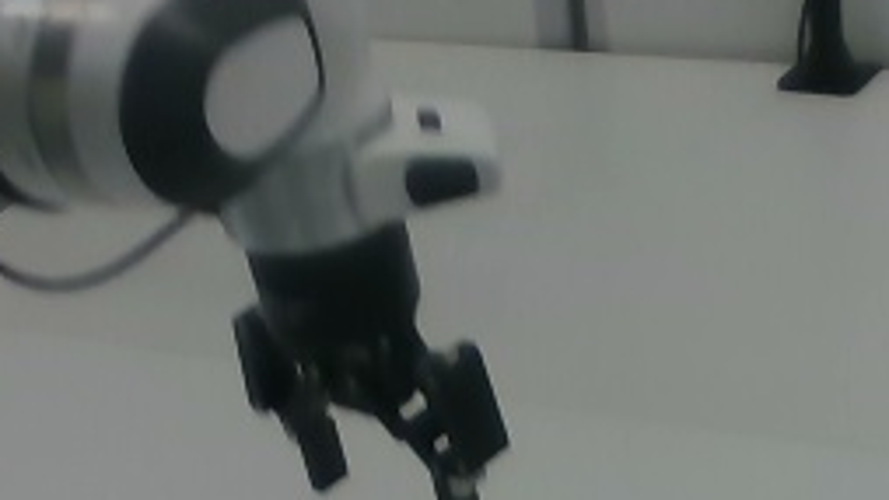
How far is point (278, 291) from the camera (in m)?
0.96
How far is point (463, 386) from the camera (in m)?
0.97
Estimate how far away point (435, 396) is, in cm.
96.8
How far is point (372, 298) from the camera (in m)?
0.96
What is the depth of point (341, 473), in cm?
108.9
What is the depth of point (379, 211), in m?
0.93
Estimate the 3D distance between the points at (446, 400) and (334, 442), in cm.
13.1
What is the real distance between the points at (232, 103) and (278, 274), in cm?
13.9
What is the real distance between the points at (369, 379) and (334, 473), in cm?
10.5
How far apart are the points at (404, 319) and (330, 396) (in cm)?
7.1
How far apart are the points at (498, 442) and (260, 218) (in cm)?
15.5
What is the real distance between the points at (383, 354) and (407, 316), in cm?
2.1
